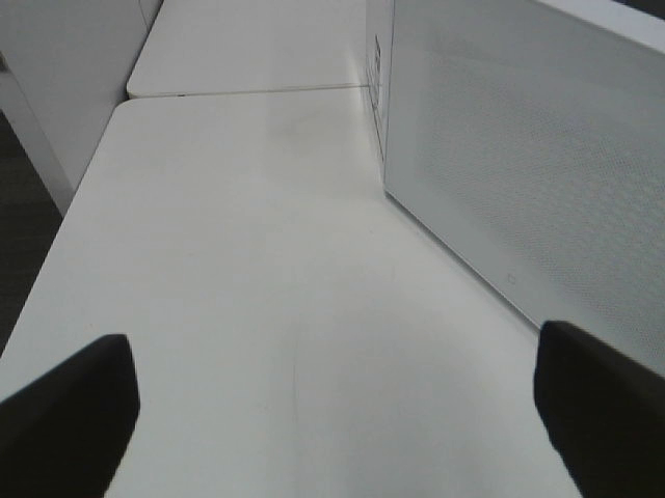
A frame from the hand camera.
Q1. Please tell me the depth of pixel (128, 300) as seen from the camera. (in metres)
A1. 0.478 m

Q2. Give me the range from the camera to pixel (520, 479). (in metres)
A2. 0.357 m

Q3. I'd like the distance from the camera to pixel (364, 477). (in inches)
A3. 14.2 in

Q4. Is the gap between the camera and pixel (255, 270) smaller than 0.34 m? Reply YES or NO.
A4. NO

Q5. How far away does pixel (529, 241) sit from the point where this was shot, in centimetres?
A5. 39.4 cm

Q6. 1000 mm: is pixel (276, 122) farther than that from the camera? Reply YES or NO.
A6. NO

